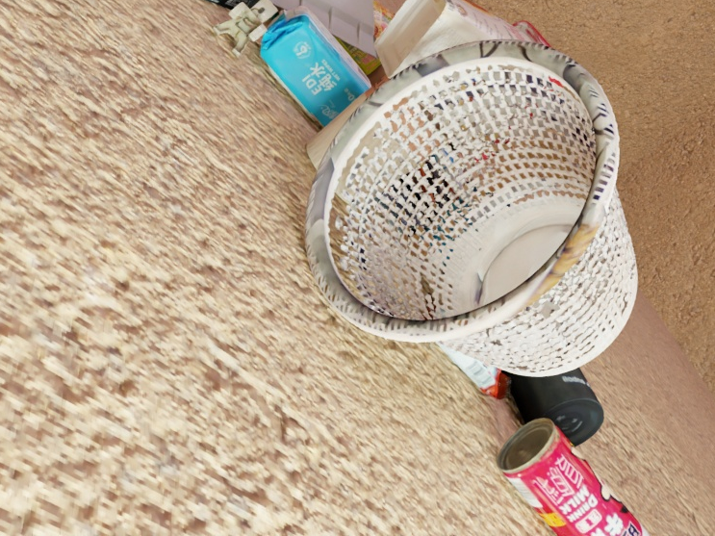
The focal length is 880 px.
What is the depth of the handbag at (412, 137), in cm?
105.2
